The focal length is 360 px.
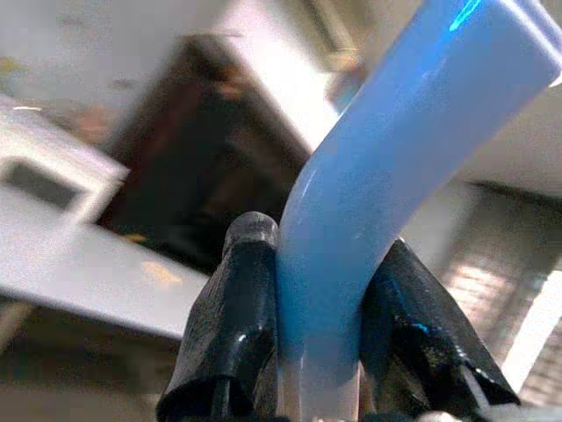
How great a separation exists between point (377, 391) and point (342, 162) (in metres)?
0.043

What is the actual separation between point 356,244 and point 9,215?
1025 mm

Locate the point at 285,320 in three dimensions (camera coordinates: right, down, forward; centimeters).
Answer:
(0.1, 2.4, 7.4)

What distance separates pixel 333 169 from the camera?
63 mm

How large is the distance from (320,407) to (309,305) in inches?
1.18

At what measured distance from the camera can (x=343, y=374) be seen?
7.8cm

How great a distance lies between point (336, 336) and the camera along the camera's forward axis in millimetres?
72

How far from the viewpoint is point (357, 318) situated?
7.1 centimetres

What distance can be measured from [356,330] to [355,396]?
0.84 inches

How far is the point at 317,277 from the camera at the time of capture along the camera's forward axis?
0.068 meters

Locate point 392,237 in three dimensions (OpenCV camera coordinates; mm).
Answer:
(21, 6, 66)

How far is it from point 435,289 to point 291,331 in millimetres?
30

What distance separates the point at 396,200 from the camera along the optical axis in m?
0.062

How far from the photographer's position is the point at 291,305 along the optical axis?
0.235 feet

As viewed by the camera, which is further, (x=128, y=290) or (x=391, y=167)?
(x=128, y=290)

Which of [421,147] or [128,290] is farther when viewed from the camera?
[128,290]

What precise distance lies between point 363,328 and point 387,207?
25 mm

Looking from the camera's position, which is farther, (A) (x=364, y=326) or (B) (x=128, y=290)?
(B) (x=128, y=290)

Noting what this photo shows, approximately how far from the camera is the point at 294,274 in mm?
69

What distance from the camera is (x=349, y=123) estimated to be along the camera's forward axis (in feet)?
0.209

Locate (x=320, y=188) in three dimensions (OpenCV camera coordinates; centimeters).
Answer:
(0.7, -0.3, 6.4)
